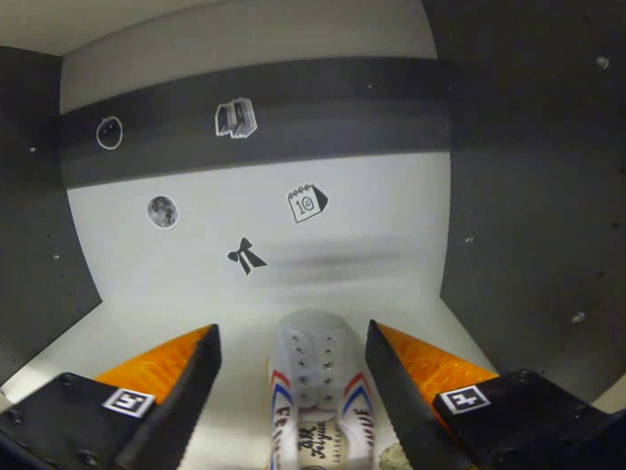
The vector from the surface at <171, 355> to the surface at <100, 137> has a length of 300 millimeters.
The depth of the surface at <51, 205> exceeds that of the surface at <457, 53> by 53 millimeters.
The distance from the camera to the surface at <100, 137> is 249 millimeters.
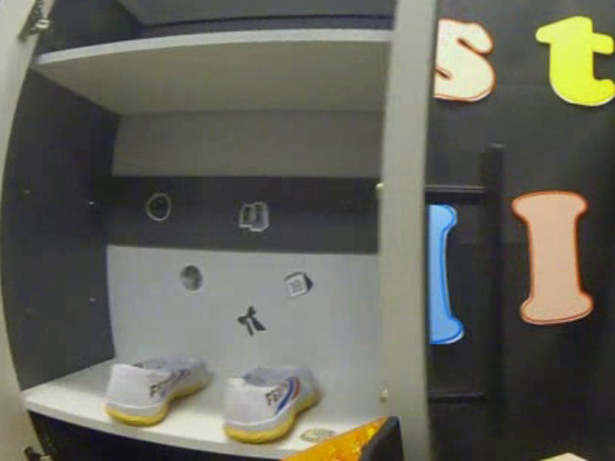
The vector from the surface at <590, 371> to the surface at <564, 262> has a length of 285 millimeters.
The depth of the surface at <555, 6> exceeds that of the surface at <364, 36> by 500 millimeters.
The distance from the camera to the surface at <590, 371> is 848 millimeters.
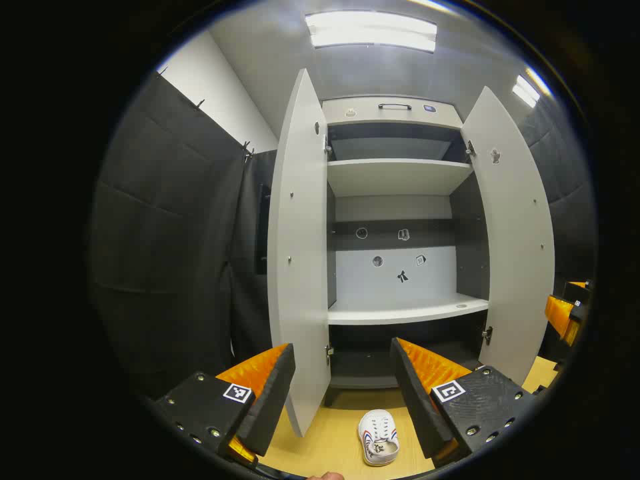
The vector from the surface at <463, 224> to the surface at <217, 217> has a length of 1323 millimeters.
The depth of the surface at <467, 163> exceeds that of the surface at <299, 265> by 194 millimeters.
The distance from the camera to the surface at <217, 217> is 1251 millimeters.
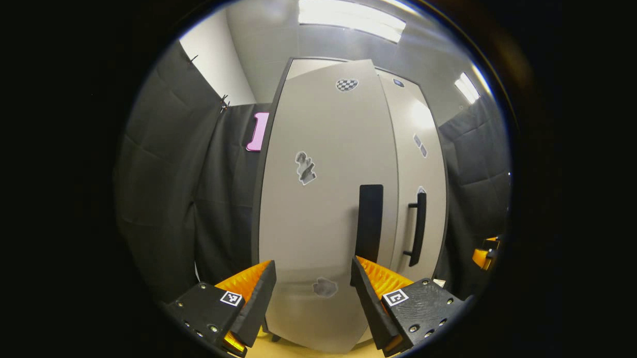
The vector from the surface at <239, 180> to the surface at <206, 93> has a length of 950 millimeters.
The depth of the surface at <244, 91> exceeds that of the surface at <206, 93> by 1026 millimeters.
The distance from the camera to the surface at <208, 159> is 1002 millimeters.
